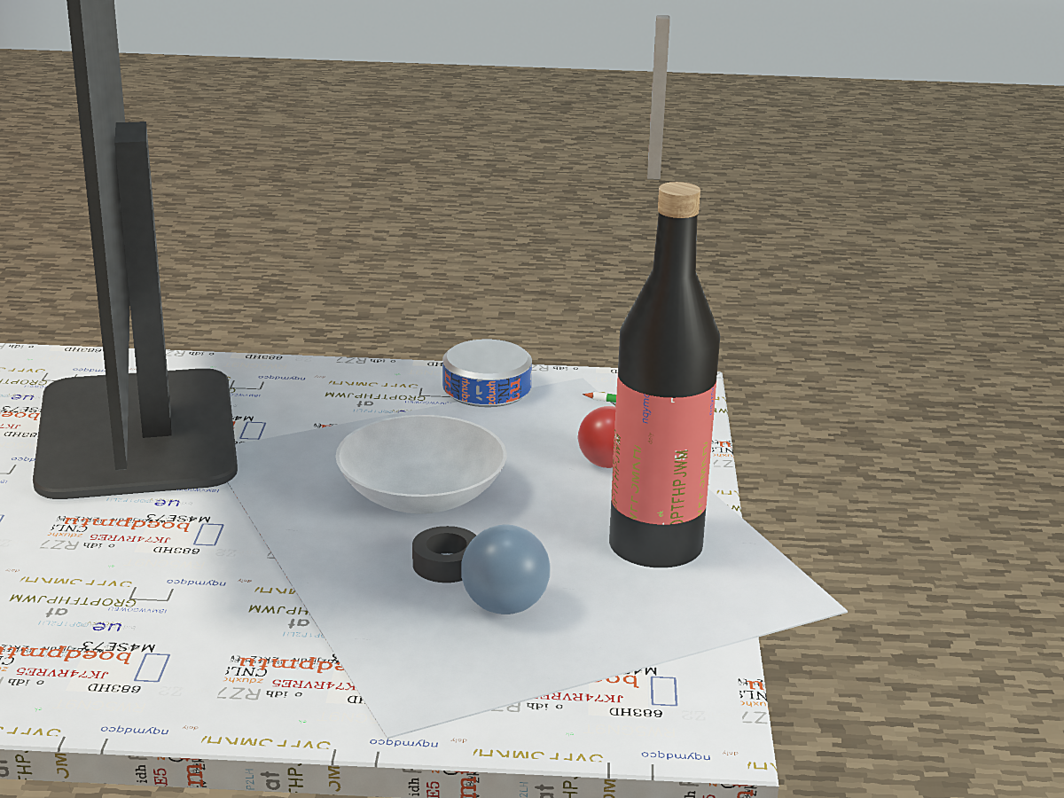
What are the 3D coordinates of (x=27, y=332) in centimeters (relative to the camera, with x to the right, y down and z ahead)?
(-113.8, -15.1, 369.3)

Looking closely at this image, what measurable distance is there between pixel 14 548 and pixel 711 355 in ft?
1.868

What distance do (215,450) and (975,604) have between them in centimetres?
174.0

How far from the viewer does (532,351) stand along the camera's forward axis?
3.663m

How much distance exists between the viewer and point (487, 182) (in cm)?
468.4

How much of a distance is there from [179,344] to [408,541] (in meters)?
2.447

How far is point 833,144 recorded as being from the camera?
508.1cm

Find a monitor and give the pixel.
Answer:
[126, 275]

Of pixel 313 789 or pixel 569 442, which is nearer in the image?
pixel 313 789

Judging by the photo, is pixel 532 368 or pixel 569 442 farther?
pixel 532 368

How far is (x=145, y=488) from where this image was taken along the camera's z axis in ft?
4.502

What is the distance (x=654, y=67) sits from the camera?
15.046ft

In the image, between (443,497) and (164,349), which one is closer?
(443,497)

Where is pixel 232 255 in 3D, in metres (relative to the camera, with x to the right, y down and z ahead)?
(-0.756, -0.362, 4.134)

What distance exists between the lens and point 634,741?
1.098 metres

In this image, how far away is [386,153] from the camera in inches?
192.61

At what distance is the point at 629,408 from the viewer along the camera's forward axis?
1242 millimetres

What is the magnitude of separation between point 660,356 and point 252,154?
3.826m
